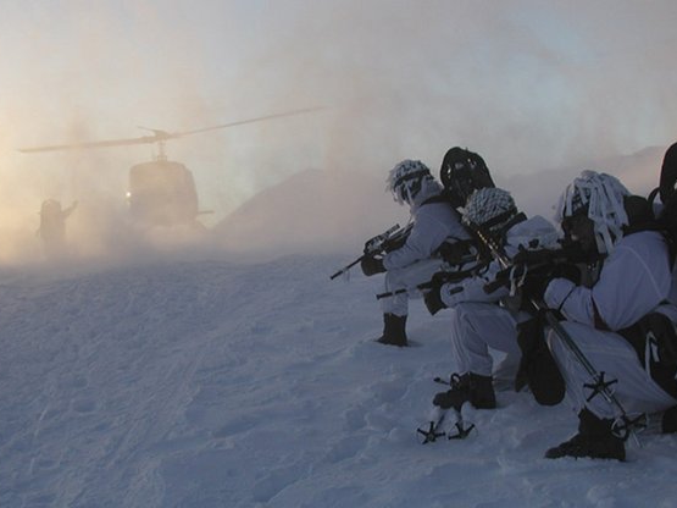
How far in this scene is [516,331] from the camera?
4615 mm

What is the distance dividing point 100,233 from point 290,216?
8.36m

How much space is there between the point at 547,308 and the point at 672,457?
36.7 inches

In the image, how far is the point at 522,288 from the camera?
13.0ft

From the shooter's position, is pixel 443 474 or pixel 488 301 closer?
pixel 443 474

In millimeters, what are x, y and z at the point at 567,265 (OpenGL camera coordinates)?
(1268, -64, -3815)

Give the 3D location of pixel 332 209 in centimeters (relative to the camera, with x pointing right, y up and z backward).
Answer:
(-28, 202, -3140)

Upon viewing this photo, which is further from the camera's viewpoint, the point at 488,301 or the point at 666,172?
the point at 488,301

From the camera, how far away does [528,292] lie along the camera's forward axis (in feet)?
12.8

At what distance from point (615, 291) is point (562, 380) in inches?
27.1

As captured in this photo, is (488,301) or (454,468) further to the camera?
(488,301)

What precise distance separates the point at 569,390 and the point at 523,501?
79cm

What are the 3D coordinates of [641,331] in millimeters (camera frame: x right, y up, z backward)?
(1500, -384, -3415)

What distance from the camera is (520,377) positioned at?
3991 mm

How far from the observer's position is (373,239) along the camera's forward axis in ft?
23.6

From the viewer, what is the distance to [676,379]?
347 cm

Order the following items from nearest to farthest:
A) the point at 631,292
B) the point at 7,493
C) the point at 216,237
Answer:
1. the point at 631,292
2. the point at 7,493
3. the point at 216,237

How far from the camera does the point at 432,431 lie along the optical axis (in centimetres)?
416

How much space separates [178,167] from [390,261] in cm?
3380

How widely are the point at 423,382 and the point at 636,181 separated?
23589mm

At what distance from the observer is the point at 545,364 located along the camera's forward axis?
12.4 feet

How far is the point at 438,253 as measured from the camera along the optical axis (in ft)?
21.0

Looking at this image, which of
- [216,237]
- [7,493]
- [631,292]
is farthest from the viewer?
[216,237]
